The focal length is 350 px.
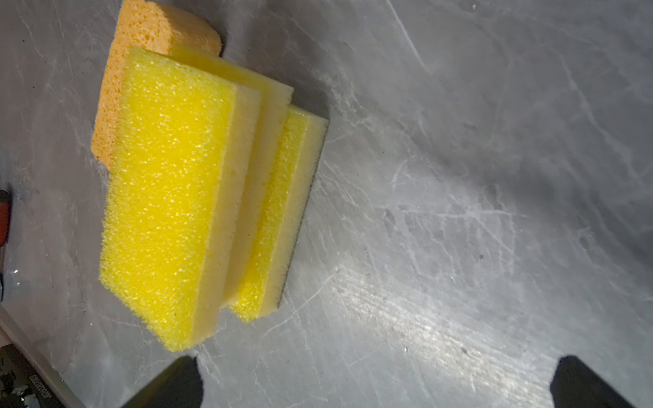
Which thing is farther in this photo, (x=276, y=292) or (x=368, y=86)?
(x=276, y=292)

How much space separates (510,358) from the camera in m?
0.144

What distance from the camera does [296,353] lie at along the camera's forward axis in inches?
8.65

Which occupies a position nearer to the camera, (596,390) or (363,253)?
(596,390)

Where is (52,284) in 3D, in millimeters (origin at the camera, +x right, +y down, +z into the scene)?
(-282, 77, 425)

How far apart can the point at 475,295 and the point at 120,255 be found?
17.1 cm

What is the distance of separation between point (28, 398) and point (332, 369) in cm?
40.8

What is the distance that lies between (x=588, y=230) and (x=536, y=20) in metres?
0.080

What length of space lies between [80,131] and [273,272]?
26.7 centimetres

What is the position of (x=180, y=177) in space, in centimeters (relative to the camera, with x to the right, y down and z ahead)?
(-5.9, -1.1, 15.7)

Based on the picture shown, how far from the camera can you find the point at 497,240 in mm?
141

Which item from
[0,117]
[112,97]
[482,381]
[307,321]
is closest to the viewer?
[482,381]

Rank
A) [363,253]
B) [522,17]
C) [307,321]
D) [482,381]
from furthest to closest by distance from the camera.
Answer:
[307,321] > [363,253] > [482,381] > [522,17]

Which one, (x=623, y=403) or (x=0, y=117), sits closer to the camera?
(x=623, y=403)

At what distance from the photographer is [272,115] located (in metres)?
0.167

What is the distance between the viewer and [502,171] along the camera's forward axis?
13.7 centimetres

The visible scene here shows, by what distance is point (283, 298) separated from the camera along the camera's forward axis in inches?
8.75

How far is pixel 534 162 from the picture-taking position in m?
0.129

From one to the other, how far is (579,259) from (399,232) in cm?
7.7

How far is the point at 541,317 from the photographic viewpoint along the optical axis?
0.439 feet

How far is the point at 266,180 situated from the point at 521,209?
0.396 feet

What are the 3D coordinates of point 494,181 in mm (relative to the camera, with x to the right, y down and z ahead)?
(72, -9, 139)

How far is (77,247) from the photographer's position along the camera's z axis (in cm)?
38.2
